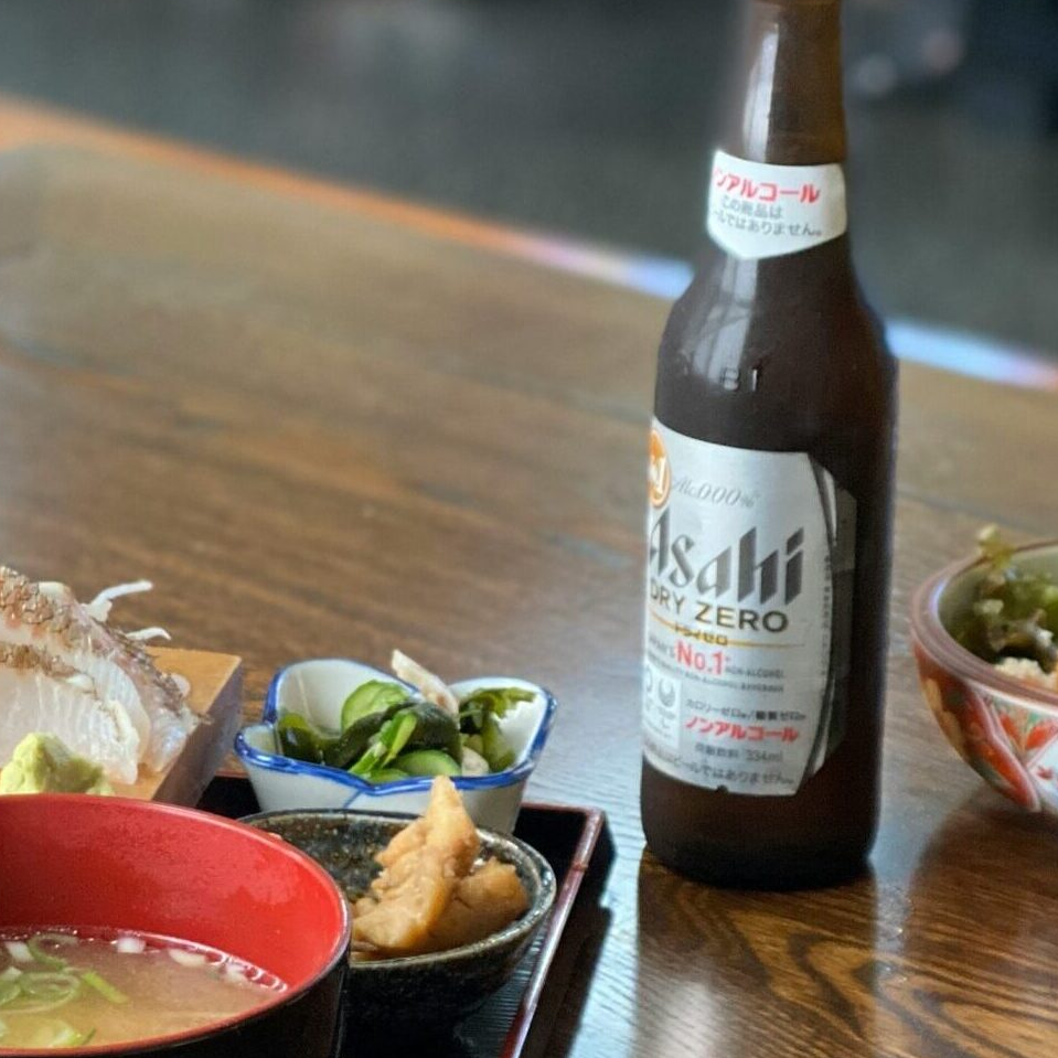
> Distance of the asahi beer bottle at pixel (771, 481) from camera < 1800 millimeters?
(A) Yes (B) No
A
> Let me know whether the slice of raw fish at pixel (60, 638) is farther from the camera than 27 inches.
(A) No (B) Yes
B
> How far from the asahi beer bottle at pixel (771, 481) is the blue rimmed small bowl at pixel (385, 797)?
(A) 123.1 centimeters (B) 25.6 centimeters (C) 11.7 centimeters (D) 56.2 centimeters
C
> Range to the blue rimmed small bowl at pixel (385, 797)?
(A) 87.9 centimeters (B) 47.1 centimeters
A
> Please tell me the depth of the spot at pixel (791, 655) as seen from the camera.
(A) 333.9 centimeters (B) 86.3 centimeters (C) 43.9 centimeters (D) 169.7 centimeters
B
